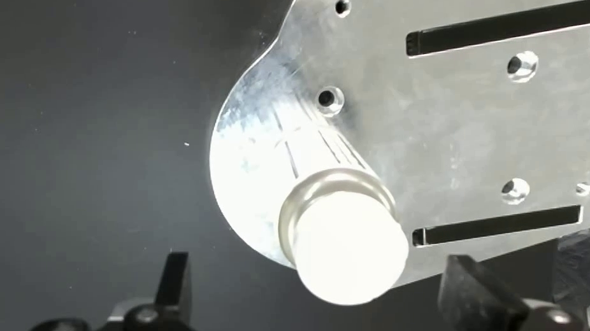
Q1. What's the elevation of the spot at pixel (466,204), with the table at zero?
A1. Approx. 2 cm.

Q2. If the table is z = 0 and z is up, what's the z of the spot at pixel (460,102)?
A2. Approx. 2 cm.

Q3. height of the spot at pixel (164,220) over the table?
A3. Approx. 0 cm.

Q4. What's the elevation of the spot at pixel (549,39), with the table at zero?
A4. Approx. 2 cm.

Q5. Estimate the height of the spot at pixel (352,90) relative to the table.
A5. Approx. 2 cm.

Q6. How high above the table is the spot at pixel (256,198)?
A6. Approx. 2 cm.

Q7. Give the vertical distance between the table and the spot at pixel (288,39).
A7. Approx. 2 cm.

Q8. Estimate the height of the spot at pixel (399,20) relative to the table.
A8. Approx. 2 cm.

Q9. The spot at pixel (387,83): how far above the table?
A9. Approx. 2 cm.

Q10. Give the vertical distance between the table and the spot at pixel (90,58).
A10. Approx. 0 cm.

